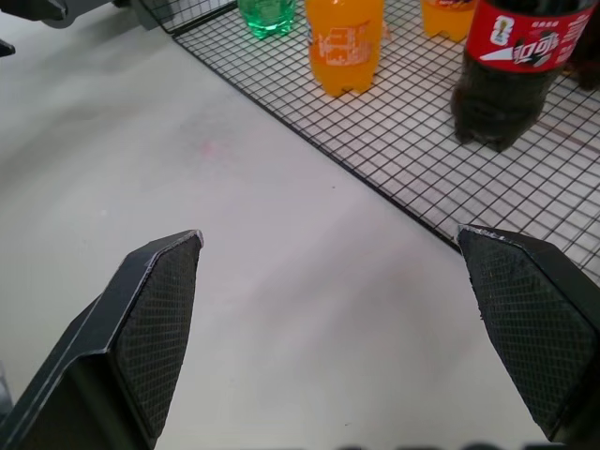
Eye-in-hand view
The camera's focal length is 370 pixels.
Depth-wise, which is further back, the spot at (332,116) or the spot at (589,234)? spot at (332,116)
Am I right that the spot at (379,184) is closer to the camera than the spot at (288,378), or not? No.
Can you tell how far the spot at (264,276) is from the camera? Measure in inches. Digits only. 9.0
